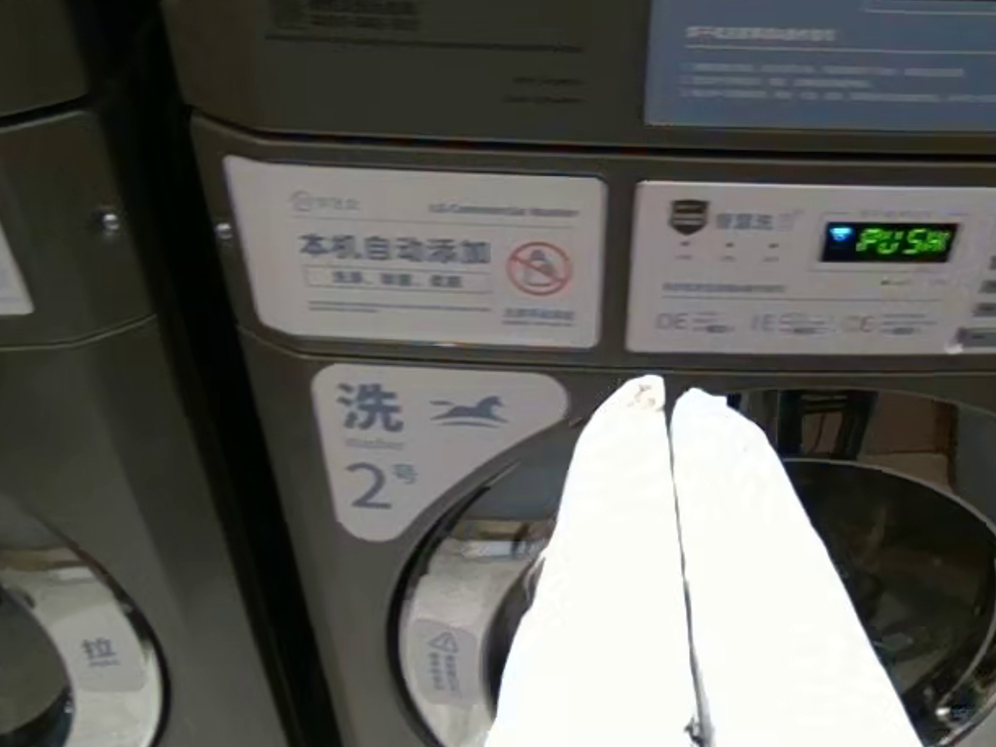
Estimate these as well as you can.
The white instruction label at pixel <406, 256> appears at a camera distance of fifty-six centimetres.
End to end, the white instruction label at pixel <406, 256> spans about nineteen centimetres.
